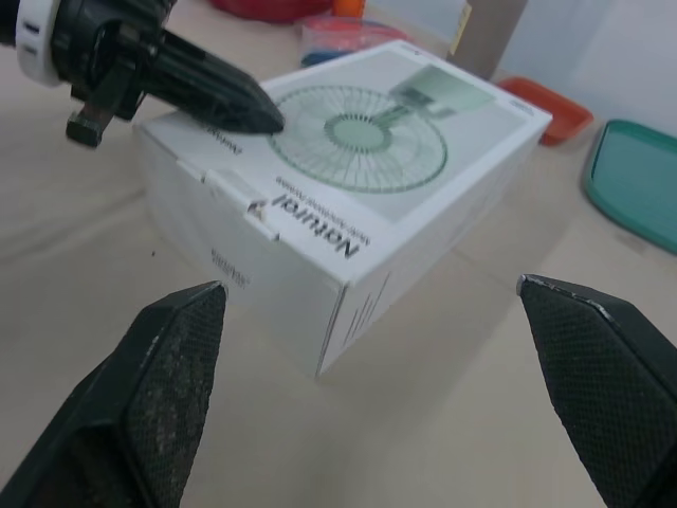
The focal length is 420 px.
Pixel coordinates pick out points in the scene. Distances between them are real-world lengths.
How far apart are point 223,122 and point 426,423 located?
193 millimetres

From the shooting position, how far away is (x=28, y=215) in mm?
267

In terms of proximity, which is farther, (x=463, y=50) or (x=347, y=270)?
(x=463, y=50)

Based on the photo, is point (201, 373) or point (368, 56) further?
point (368, 56)

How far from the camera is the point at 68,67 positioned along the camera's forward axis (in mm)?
174

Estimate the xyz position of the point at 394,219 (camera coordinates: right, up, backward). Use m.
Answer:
(0.026, 0.018, -0.199)

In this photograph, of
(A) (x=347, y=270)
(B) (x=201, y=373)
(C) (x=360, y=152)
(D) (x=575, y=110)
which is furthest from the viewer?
(D) (x=575, y=110)

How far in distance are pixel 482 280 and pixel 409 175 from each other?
0.125m

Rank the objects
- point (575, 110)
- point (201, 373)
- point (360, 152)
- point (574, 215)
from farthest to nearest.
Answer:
point (575, 110)
point (574, 215)
point (360, 152)
point (201, 373)

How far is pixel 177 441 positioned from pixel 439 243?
222 millimetres

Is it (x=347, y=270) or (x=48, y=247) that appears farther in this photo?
(x=48, y=247)

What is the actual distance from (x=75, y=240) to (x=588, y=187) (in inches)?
17.78

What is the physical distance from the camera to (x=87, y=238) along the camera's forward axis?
263mm

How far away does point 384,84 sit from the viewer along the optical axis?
0.964 ft

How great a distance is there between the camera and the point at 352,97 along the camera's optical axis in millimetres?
272

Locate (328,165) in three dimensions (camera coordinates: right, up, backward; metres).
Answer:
(-0.006, 0.048, -0.220)

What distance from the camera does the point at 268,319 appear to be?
0.226 m

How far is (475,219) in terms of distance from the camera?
0.328 m

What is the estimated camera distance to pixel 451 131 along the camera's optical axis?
0.265m

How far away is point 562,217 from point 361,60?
237mm

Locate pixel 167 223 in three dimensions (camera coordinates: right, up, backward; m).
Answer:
(-0.105, 0.020, -0.253)

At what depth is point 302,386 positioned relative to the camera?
8.81 inches

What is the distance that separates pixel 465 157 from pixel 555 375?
7.27 inches
